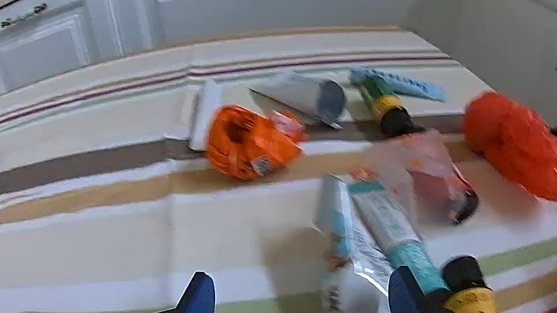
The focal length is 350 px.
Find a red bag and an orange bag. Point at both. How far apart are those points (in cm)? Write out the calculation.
Red bag: pixel (518, 155), depth ≈ 18.5 cm
Orange bag: pixel (247, 144), depth ≈ 19.2 cm
Difference across the image ≈ 16.1 cm
Depth difference = 19.2 - 18.5 = 0.7 cm
Straight-line distance = sqrt(difference across the image^2 + depth difference^2) = sqrt(16.1^2 + 0.7^2) = 16.1 cm
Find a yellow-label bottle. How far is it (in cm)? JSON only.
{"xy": [472, 305], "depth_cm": 12.2}
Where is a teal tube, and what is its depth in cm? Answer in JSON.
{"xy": [397, 236], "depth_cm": 16.1}
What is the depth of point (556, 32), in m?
0.489
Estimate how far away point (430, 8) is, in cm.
73.9
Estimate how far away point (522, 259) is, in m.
0.160
